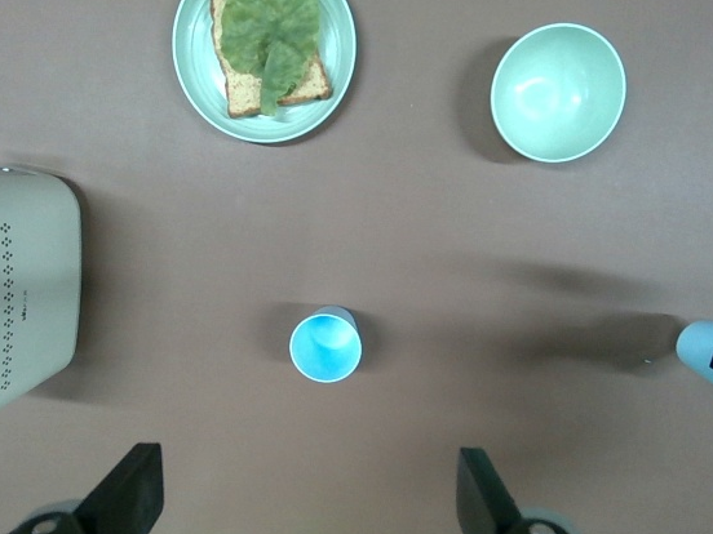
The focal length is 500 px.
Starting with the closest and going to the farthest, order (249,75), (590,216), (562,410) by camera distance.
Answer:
(249,75), (590,216), (562,410)

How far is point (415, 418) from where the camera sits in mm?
637

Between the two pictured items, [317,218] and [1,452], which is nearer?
[317,218]

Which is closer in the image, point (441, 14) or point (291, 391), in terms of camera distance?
point (441, 14)

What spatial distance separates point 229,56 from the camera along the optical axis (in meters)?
0.54

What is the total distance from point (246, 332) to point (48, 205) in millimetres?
260

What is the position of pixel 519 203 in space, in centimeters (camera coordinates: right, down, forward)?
(19.0, -7.4, 59.1)

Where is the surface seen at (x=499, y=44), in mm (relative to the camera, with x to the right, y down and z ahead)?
(158, -246, 564)

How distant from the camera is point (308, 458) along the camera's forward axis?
648 mm

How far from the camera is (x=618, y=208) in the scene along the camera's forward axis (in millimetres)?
591

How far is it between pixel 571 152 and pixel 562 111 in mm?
56

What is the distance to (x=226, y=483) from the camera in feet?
2.15

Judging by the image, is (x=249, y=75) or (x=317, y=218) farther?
(x=317, y=218)

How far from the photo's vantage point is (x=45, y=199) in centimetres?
52.4

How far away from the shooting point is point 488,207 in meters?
0.59

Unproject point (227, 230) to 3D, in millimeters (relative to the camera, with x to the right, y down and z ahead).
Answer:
(-155, -44, 601)

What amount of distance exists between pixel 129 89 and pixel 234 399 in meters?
0.40

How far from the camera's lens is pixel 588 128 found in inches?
21.59

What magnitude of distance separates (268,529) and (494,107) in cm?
60.5

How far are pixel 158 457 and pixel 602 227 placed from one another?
1.895 ft

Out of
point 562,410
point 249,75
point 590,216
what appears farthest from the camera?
point 562,410

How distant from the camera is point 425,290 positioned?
0.61 meters

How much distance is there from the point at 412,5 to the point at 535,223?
0.923 feet
